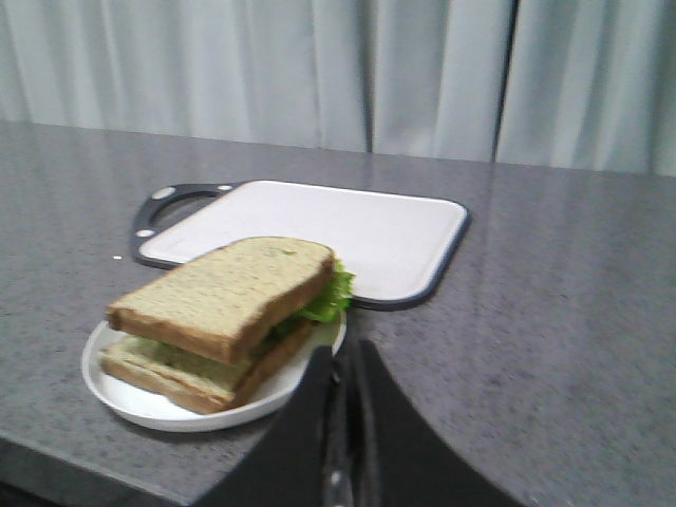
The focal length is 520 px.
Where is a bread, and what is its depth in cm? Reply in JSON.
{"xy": [212, 306], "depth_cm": 33.0}
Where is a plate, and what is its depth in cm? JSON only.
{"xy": [144, 407], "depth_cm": 34.0}
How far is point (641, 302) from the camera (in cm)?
43.2
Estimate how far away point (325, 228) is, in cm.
57.1
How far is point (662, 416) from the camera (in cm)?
32.1
